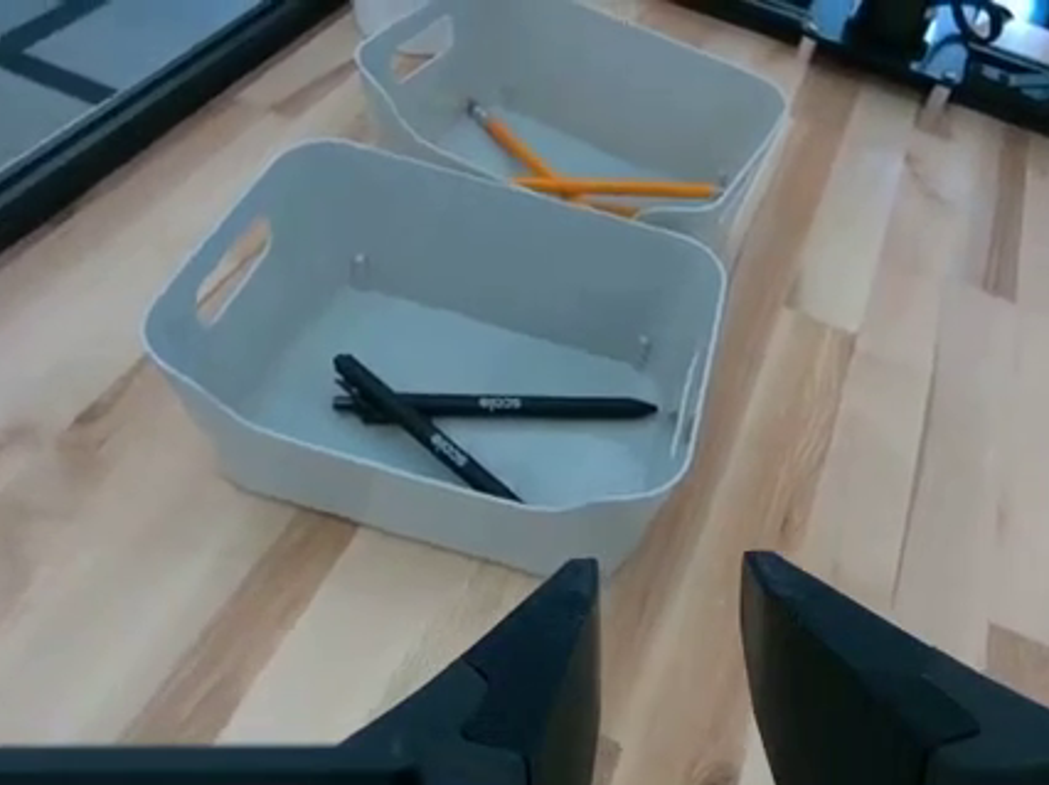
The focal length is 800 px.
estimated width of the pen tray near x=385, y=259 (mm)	203
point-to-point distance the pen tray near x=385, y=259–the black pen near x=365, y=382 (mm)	73
